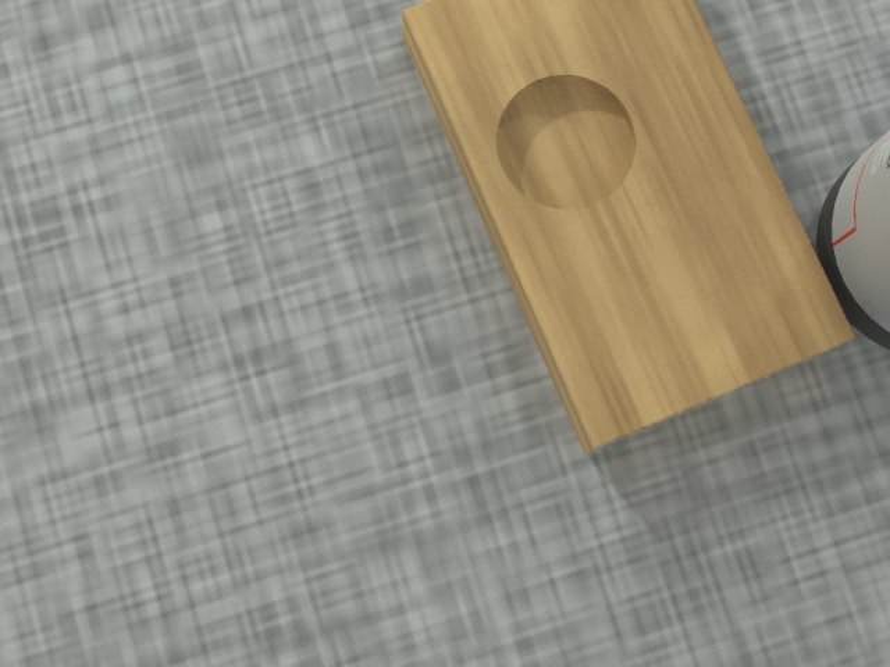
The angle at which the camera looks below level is 81°.
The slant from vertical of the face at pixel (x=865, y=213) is 0°.
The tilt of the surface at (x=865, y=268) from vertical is 0°.
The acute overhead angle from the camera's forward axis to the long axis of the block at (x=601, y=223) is 27°.
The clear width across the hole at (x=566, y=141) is 4.0 centimetres.
